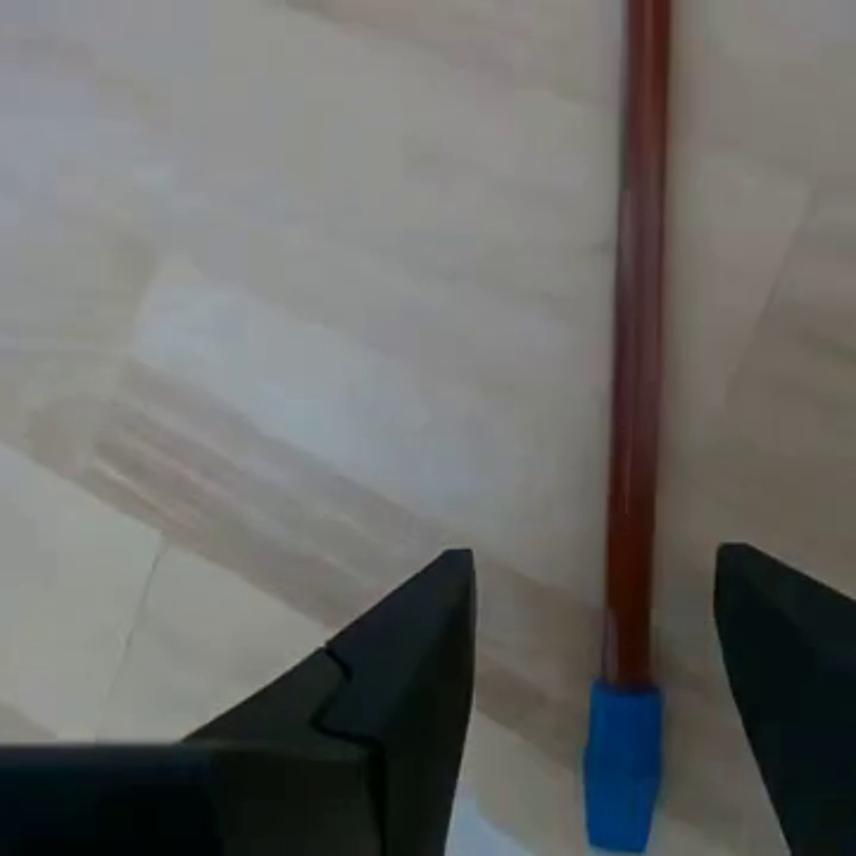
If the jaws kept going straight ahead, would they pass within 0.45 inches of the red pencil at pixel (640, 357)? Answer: nope
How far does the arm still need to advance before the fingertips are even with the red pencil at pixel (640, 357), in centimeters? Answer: roughly 2.2 centimeters
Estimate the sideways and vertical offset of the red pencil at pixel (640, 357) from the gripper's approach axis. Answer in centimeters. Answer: right 0.9 centimeters, up 2.5 centimeters
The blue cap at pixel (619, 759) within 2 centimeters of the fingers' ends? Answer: nope
